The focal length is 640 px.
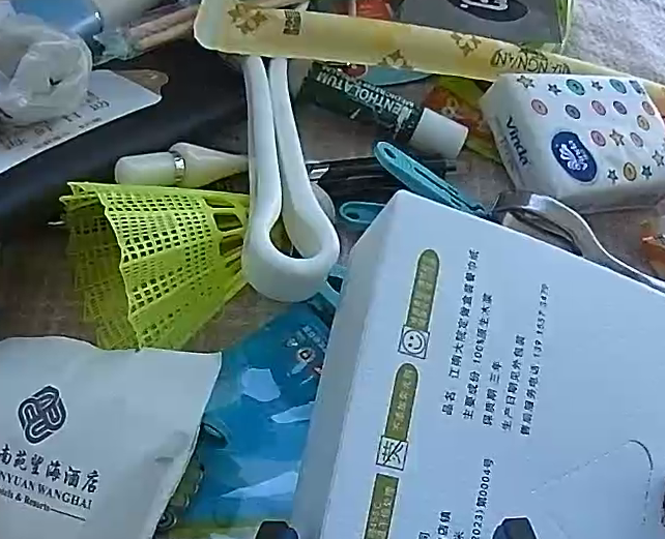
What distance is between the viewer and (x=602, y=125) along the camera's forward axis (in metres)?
0.213

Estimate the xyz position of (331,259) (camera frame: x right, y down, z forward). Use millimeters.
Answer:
(0, -2, 151)

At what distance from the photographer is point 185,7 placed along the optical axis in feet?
0.646

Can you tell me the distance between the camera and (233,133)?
0.195 metres

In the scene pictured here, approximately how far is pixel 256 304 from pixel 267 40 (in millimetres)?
89

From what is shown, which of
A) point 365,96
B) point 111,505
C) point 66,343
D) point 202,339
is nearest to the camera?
point 111,505

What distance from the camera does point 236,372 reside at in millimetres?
164

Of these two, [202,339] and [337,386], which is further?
[202,339]

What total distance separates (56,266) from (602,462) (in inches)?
6.29

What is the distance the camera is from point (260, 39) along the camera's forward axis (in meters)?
0.202

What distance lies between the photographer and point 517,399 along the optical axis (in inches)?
4.70

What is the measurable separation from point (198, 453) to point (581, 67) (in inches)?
8.24

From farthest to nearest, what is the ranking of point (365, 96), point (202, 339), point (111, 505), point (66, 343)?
point (365, 96)
point (202, 339)
point (66, 343)
point (111, 505)

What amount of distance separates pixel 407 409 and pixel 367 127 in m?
0.137

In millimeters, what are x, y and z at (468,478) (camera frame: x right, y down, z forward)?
(25, 38, 111)

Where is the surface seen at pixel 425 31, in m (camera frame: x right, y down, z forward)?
(0.032, -0.088, 0.221)

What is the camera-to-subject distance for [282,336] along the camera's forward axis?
0.565 feet

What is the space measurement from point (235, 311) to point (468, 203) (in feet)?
0.271

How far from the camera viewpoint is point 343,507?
0.106 m

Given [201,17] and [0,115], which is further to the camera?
[201,17]

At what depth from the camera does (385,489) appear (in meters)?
0.108

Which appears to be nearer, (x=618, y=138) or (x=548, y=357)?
(x=548, y=357)

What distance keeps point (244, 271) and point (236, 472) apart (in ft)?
0.156
